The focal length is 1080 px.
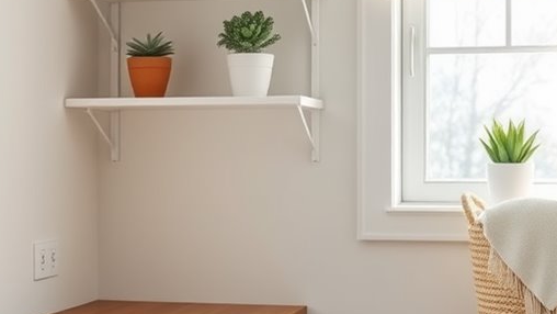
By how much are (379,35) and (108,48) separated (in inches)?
30.3

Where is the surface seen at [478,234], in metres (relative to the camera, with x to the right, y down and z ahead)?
(0.43, 0.17, 2.31)

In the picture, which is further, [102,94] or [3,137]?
[102,94]

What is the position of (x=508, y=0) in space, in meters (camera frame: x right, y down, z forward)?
(0.60, -0.41, 2.78)

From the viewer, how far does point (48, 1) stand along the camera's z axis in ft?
9.01

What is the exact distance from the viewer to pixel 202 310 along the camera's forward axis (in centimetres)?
279

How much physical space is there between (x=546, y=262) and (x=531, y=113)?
27.2 inches

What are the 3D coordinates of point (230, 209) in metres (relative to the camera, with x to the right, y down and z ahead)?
(-0.13, 0.14, 2.90)

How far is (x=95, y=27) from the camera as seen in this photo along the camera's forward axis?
300 centimetres

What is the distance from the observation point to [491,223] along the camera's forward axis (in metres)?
2.24

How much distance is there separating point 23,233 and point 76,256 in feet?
0.92

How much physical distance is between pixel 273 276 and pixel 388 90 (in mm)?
580

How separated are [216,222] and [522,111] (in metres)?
0.87

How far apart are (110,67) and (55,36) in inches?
9.9

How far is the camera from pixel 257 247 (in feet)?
9.45

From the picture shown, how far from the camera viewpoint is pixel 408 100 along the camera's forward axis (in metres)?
2.84

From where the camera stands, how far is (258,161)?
2.88 metres

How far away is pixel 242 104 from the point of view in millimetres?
2657

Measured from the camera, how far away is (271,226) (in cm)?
287
